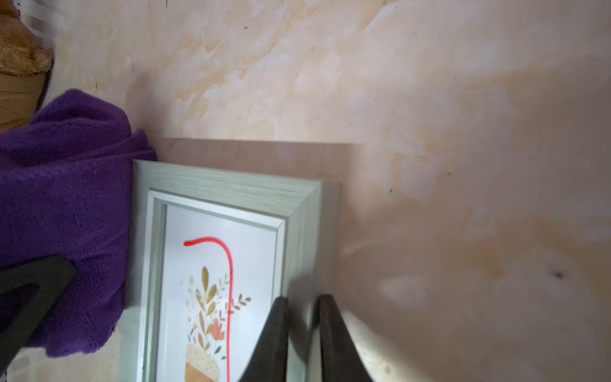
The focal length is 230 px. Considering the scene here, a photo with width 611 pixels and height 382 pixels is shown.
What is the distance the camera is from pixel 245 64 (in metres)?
0.134

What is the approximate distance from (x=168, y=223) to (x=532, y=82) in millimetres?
191

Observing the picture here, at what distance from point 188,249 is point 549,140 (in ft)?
0.575

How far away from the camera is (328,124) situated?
10.8cm

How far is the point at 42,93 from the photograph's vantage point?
0.313m

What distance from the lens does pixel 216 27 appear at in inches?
5.76

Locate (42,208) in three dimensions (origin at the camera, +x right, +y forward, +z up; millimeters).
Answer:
(-139, 118, -9)

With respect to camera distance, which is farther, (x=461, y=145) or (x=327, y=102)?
(x=327, y=102)

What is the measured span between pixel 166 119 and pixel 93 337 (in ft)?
0.466

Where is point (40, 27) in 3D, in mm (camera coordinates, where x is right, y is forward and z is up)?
(-396, 328, 227)

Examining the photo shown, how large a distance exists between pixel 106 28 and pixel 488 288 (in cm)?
35.7

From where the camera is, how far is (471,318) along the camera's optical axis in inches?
3.25

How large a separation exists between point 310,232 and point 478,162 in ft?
0.214

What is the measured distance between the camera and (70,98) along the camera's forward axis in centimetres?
14.5

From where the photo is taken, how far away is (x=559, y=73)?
0.073m

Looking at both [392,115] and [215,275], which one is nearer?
[392,115]

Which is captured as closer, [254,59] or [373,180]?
[373,180]

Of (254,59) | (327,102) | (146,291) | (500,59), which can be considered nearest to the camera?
(500,59)

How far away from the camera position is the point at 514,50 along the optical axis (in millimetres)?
78

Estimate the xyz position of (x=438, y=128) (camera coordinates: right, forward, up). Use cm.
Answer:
(5.0, 8.8, 2.2)

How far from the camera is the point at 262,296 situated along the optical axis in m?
0.118

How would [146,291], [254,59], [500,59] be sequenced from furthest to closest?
[146,291] → [254,59] → [500,59]

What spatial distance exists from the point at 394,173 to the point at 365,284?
45mm
